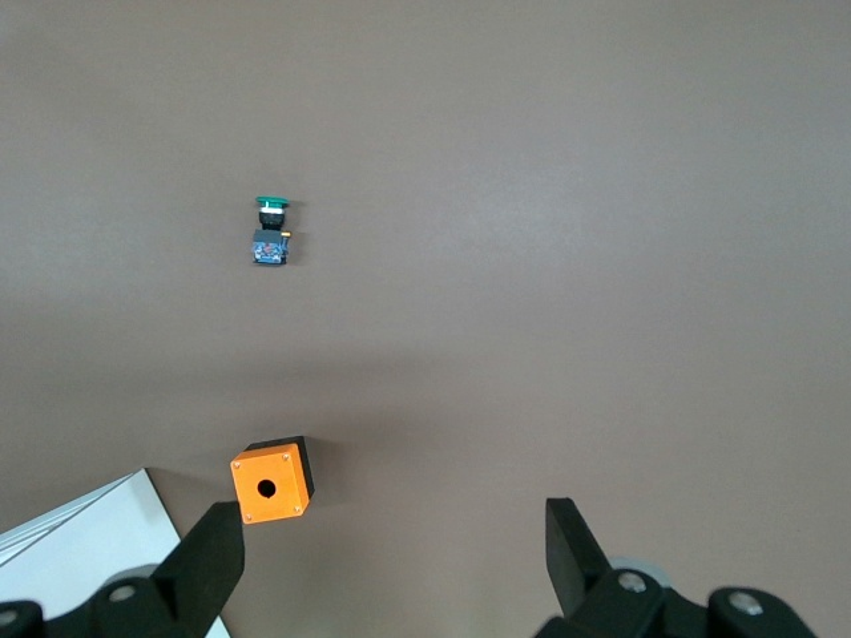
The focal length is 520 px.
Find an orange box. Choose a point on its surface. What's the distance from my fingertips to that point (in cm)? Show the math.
Where the fingertips would meet: pixel (394, 508), depth ≈ 16.4 cm
Orange box: pixel (273, 479), depth ≈ 59.9 cm
Forward = object depth - fingertip depth = 59.9 - 16.4 = 43.5 cm
Right of the fingertips ≈ -17.1 cm
Down from the fingertips ≈ 12.5 cm
Straight-line distance = √(forward² + right² + down²) = √(43.5² + (-17.1)² + 12.5²) = 48.4 cm
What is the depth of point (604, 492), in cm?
65.6
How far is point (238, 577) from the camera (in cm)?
14.6
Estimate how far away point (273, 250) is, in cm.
61.1
